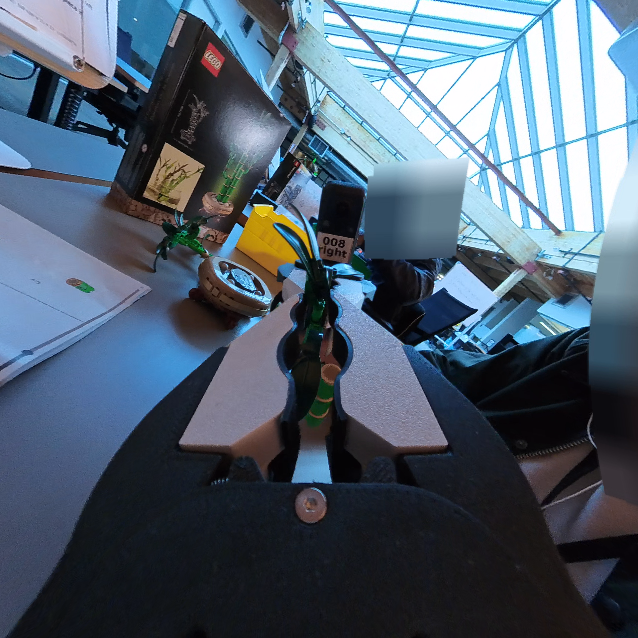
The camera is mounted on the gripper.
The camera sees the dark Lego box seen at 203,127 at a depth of 39.0 centimeters.
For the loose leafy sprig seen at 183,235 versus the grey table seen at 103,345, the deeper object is the loose leafy sprig.
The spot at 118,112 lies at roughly 221.1 centimeters from the camera.
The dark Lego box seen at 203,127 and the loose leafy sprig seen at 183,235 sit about 16.6 centimeters from each other.
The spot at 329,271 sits 15.1 centimeters from the camera.
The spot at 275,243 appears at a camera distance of 59.3 centimeters.
